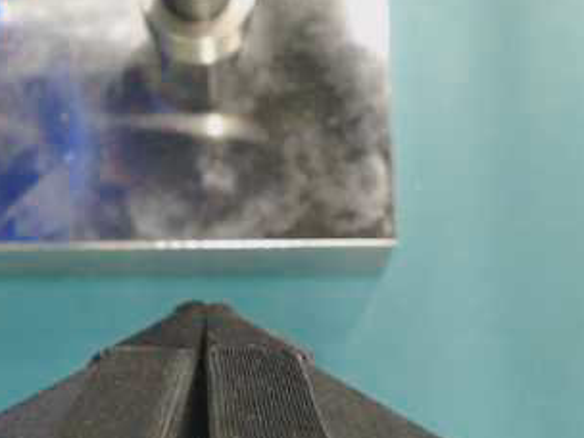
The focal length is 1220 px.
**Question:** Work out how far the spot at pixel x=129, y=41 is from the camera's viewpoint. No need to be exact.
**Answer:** ~29 cm

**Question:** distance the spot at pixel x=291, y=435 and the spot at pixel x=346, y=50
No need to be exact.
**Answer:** ~20 cm

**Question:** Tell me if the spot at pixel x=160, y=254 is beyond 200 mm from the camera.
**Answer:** Yes

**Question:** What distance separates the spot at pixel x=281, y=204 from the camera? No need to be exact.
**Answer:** ~28 cm

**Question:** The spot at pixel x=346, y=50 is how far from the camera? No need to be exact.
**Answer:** ~30 cm

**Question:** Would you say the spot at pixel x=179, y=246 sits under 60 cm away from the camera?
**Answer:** Yes

